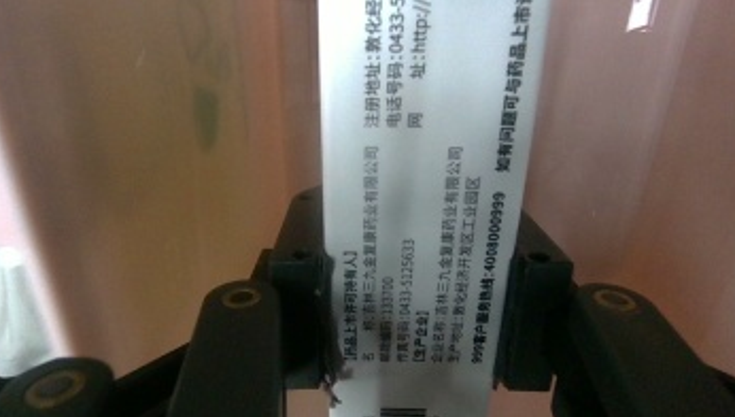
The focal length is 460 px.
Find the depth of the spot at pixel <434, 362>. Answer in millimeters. 85 millimeters.
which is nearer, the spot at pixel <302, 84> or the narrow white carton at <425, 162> Should be the narrow white carton at <425, 162>.
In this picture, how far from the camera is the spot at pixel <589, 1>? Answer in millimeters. That's 156 millimeters.
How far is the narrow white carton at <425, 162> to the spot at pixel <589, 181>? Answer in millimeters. Approximately 138 millimeters.
